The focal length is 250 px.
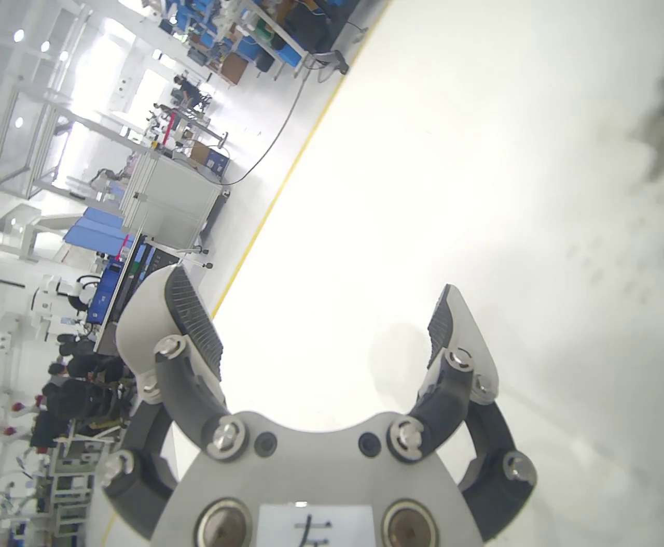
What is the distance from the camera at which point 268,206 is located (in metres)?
2.09

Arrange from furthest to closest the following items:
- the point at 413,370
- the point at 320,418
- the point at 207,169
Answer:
the point at 207,169, the point at 320,418, the point at 413,370

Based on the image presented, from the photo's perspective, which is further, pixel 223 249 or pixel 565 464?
pixel 223 249

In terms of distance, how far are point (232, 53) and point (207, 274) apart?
4.94m

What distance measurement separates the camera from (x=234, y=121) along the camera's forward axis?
398.4 centimetres

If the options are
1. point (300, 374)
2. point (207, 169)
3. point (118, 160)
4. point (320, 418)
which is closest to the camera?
point (320, 418)

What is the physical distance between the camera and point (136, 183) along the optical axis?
2502 millimetres

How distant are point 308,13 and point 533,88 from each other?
231.5 centimetres

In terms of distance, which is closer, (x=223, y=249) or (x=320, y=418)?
(x=320, y=418)

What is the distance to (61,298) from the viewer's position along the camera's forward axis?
2.98 meters

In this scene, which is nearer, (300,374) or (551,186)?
(551,186)

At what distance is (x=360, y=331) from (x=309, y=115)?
2.26 meters

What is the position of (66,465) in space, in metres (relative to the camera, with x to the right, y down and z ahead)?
(-3.980, 2.984, 3.375)

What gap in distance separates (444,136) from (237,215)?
2.61 m

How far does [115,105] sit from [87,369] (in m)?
5.46

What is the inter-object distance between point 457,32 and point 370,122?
0.12 m

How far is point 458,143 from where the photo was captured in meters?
0.20

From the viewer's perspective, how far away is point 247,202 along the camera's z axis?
8.152 ft

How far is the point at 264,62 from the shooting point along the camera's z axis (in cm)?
343.5

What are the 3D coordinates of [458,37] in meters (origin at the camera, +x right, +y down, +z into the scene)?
(0.134, -0.234, 0.227)

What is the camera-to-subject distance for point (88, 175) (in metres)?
2.44

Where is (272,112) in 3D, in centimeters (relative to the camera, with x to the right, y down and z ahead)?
(-57.0, -181.1, 273.9)

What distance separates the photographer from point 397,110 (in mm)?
261
